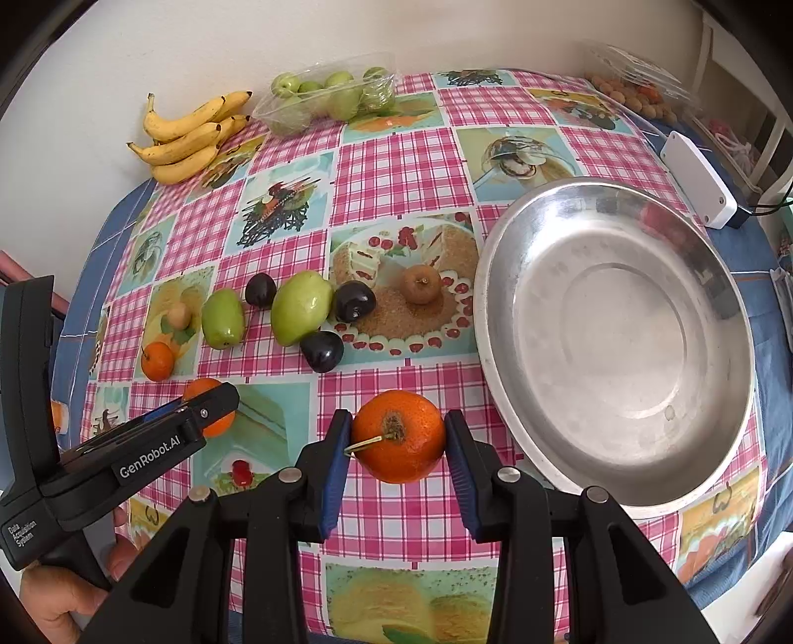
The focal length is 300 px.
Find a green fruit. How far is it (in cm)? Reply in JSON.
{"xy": [301, 305], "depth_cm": 18.2}
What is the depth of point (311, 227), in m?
0.24
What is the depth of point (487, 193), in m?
0.22
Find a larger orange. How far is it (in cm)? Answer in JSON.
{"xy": [409, 423], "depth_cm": 10.3}
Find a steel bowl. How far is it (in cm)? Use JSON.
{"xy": [612, 325], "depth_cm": 16.6}
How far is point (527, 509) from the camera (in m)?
0.06
